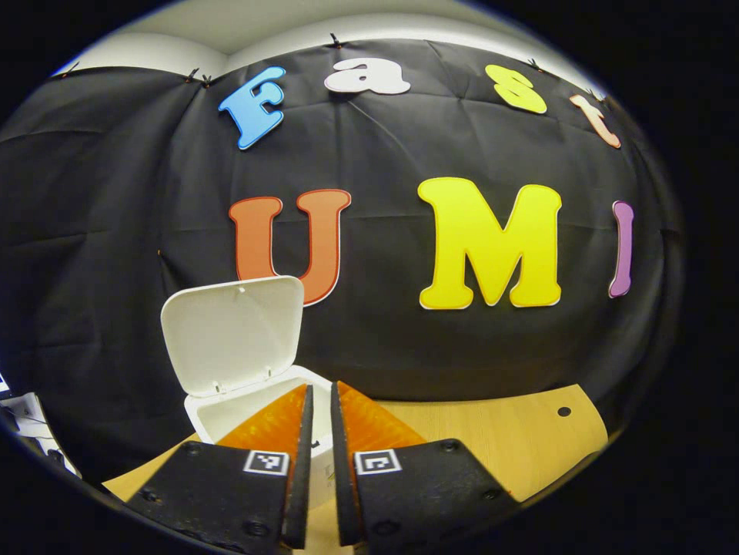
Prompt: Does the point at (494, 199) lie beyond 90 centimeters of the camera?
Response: No

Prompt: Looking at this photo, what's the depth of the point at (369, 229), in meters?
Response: 0.502 meters

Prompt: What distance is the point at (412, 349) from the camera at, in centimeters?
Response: 51.6 centimeters

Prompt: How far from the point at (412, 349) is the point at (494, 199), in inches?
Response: 15.9 inches

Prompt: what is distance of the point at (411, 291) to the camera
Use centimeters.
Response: 49.7 centimeters

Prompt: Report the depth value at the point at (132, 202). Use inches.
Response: 17.0 inches

